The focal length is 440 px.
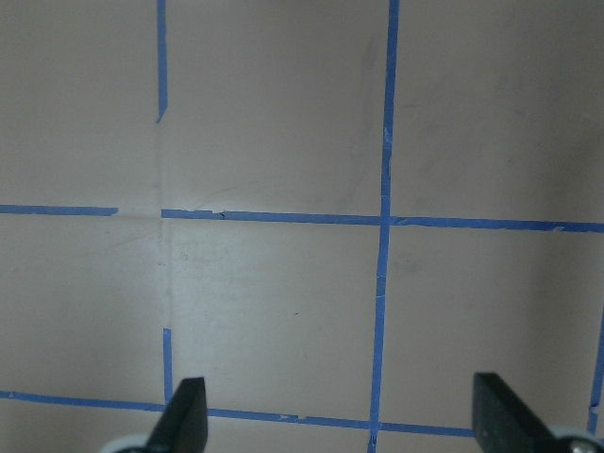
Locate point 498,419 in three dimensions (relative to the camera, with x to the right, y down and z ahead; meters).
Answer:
(0.056, 0.055, 0.125)

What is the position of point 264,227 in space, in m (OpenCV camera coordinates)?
(-0.043, 0.001, 0.487)

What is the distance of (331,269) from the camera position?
1.595 ft

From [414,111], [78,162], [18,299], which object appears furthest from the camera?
[18,299]

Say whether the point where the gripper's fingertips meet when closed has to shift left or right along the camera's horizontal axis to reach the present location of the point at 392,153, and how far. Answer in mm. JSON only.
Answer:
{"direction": "right", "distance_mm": 81}

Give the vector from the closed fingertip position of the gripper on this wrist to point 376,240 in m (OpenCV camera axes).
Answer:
(0.066, -0.043, 0.316)

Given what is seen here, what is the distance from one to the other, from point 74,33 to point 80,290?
290mm

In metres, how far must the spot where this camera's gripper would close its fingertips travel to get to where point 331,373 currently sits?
0.36

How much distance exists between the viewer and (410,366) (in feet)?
1.62

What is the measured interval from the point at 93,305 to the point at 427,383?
0.40 metres

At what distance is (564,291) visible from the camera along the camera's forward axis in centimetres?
46.3

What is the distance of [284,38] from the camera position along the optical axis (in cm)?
45.5

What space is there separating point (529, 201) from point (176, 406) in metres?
0.43

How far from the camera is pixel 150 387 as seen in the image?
0.53 m

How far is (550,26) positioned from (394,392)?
41.5cm

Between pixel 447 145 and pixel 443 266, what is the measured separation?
0.420 feet

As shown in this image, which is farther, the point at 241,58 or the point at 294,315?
the point at 294,315

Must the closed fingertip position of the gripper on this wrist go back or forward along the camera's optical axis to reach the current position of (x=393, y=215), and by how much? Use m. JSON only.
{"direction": "forward", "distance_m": 0.310}

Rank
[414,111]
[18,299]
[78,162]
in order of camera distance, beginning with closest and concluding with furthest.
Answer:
[414,111] → [78,162] → [18,299]

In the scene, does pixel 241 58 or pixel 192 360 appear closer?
pixel 241 58

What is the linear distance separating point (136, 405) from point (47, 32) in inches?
17.43

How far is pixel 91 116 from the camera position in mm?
488

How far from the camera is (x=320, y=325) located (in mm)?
497

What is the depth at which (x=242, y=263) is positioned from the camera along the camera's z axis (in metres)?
0.50

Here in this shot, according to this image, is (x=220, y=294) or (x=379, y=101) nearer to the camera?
(x=379, y=101)

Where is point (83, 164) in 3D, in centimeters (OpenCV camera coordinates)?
(-25.0, -7.0, 49.8)

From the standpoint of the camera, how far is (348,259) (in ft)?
1.58
